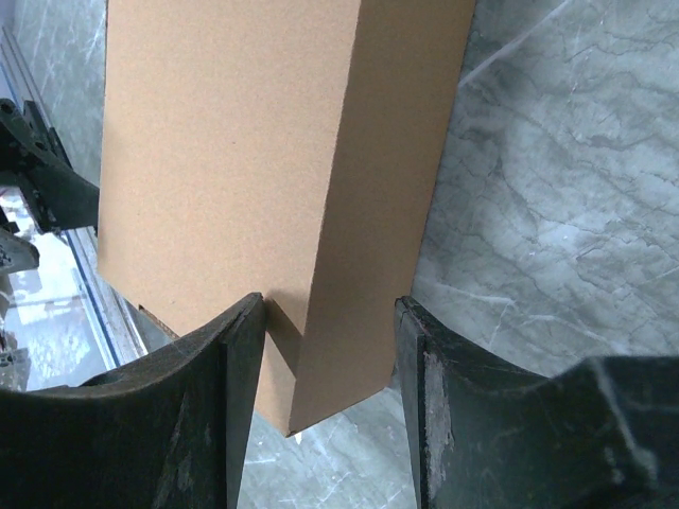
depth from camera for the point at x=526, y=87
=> 14.4 centimetres
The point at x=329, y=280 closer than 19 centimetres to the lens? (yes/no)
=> yes
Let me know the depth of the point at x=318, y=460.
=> 22.7 centimetres
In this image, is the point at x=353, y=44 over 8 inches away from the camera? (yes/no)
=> no
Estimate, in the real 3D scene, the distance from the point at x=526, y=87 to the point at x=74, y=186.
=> 29.3 centimetres
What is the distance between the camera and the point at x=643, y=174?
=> 12.4 centimetres
